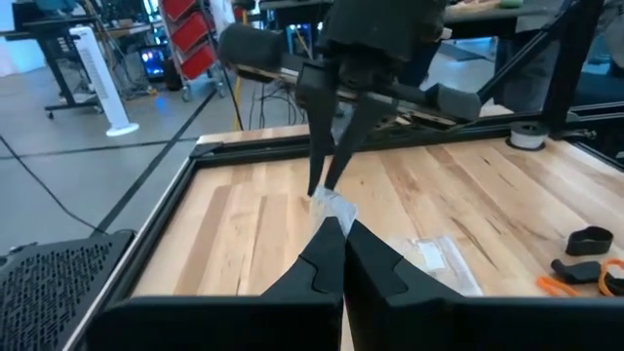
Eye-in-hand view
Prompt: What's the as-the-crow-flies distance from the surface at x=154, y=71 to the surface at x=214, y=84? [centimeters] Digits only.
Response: 81.0

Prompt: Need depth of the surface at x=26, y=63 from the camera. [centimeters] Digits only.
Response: 459.9

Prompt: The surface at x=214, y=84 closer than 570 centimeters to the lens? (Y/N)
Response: Y

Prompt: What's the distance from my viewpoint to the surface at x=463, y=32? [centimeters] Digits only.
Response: 94.8

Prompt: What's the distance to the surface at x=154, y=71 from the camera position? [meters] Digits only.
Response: 4.128

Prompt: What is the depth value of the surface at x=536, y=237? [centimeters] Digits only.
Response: 40.3

